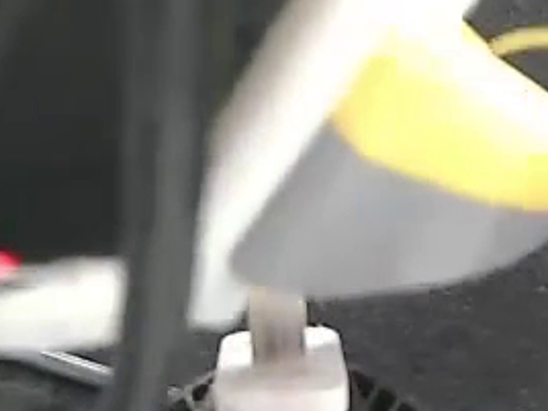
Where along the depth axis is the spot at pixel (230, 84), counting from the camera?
6.6 cm
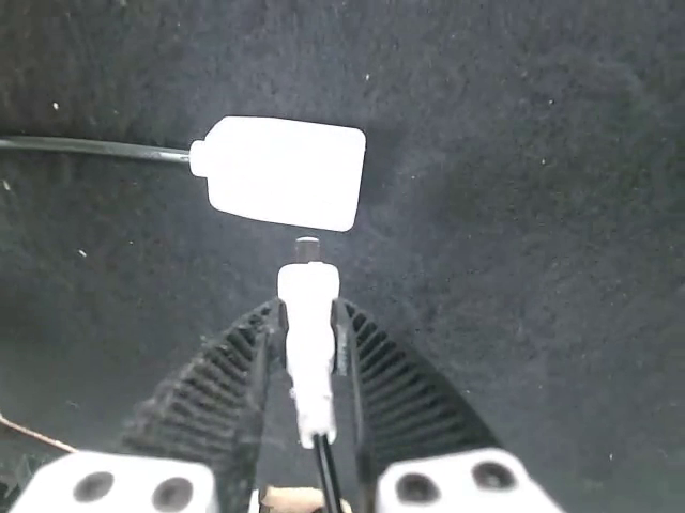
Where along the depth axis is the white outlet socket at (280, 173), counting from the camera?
14.9 cm
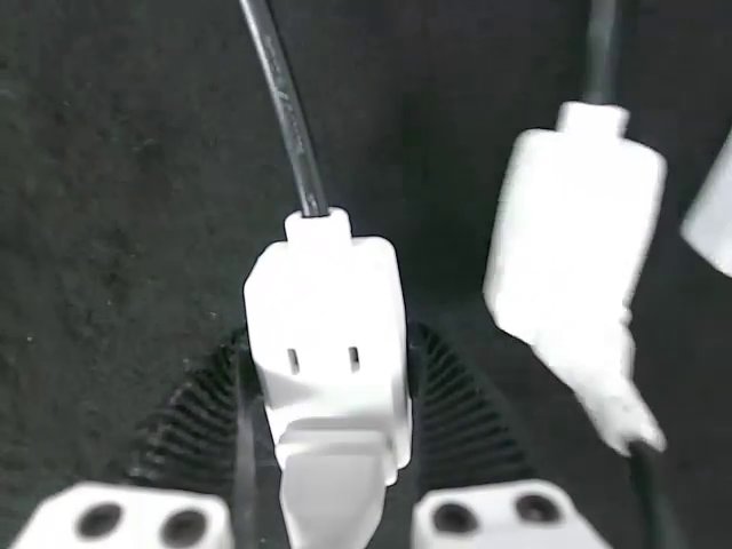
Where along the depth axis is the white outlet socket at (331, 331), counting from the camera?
10.6 cm
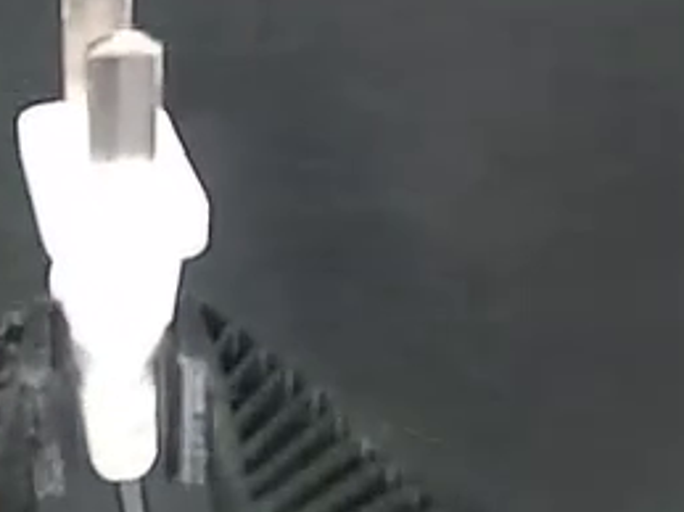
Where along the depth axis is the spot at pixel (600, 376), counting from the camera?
23.2 cm
